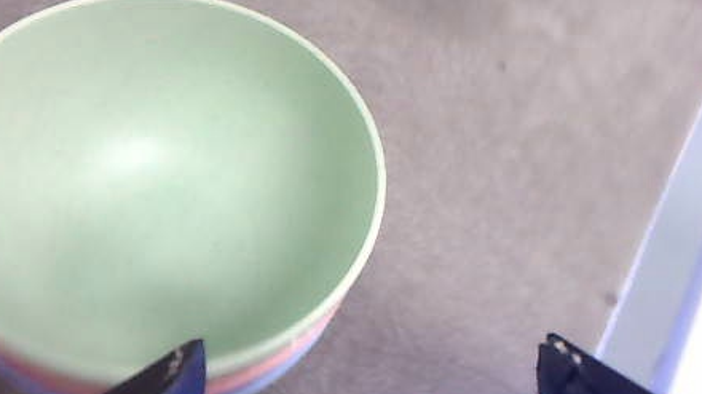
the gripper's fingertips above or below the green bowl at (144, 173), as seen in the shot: below
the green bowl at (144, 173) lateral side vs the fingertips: left
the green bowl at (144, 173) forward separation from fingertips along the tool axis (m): 0.20
